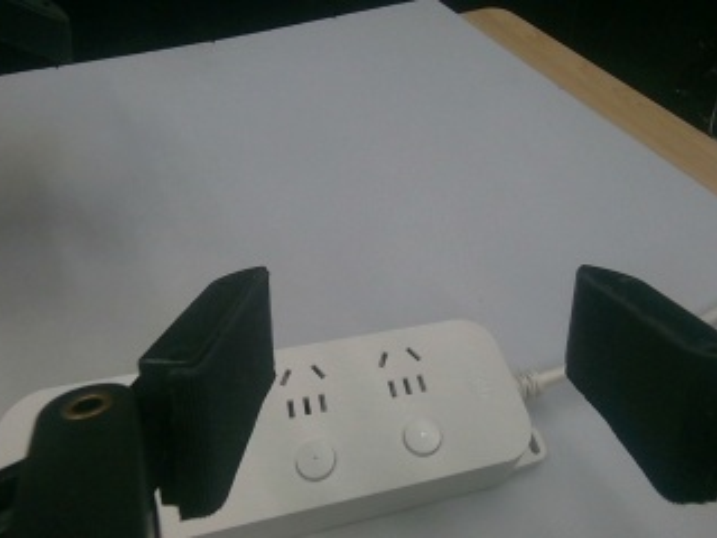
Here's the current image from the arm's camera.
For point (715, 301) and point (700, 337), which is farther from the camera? Point (715, 301).
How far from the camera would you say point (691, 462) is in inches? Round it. 3 in.
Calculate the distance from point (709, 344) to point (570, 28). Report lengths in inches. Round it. 72 in.
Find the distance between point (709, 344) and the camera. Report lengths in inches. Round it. 3 in.
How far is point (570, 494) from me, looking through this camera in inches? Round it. 8 in.
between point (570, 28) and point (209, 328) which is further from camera Point (570, 28).
